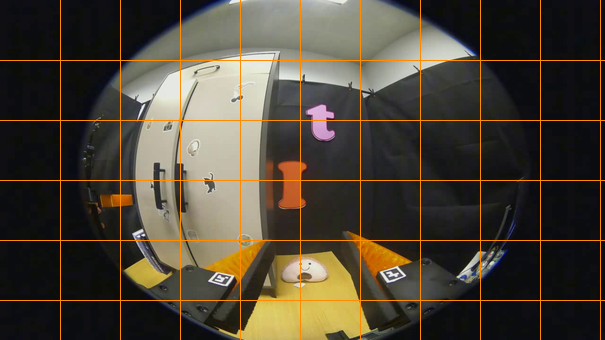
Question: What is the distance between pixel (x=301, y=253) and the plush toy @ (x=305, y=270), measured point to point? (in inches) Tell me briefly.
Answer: I get 13.8 inches.

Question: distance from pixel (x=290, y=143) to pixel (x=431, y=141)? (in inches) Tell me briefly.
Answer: Just about 35.0 inches.

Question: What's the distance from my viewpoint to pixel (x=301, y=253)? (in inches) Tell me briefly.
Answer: Its depth is about 36.4 inches.

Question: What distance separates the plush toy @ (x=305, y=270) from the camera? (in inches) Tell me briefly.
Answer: Approximately 23.3 inches.

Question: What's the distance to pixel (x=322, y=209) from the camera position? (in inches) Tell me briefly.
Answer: The camera is 37.8 inches from pixel (x=322, y=209).

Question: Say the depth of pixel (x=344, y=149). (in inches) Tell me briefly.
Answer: I'd say 40.2 inches.

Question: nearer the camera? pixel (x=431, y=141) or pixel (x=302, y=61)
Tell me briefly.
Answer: The nearer one is pixel (x=431, y=141).

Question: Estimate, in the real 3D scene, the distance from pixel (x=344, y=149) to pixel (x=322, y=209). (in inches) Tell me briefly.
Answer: That's roughly 19.2 inches.

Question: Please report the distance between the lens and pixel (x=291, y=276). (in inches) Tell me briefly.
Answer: That's 23.0 inches.

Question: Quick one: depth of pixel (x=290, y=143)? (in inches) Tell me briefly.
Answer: About 37.8 inches.

